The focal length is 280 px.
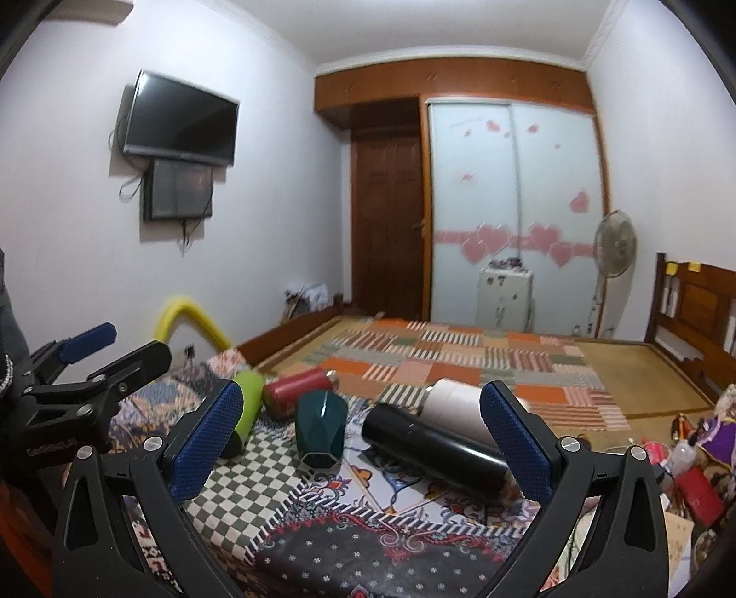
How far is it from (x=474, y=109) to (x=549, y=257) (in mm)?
1329

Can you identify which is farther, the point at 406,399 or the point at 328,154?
the point at 328,154

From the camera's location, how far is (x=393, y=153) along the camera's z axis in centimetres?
266.4

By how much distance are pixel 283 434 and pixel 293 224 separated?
2.049 meters

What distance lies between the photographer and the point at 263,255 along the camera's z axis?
189.8 centimetres

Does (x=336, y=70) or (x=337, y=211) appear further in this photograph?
(x=337, y=211)

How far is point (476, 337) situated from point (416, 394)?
0.607 metres

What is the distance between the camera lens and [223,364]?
81.1 centimetres

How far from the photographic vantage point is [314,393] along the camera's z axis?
360 mm

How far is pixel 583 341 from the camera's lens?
1144 mm

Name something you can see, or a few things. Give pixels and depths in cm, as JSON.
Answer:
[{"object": "black flask", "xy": [434, 448], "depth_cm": 27.3}, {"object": "teal cup", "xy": [318, 430], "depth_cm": 31.1}]

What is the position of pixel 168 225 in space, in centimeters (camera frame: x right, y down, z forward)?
(-95.7, -39.8, 114.9)

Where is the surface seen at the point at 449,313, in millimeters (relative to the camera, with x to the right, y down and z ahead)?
(734, 67, 2252)

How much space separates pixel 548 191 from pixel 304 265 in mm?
2120

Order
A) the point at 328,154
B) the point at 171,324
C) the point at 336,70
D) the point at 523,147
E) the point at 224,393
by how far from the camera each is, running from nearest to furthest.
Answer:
the point at 224,393 → the point at 171,324 → the point at 523,147 → the point at 336,70 → the point at 328,154

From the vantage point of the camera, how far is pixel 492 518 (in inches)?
8.37

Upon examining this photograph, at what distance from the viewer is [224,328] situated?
62.83 inches

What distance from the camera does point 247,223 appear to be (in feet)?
5.612
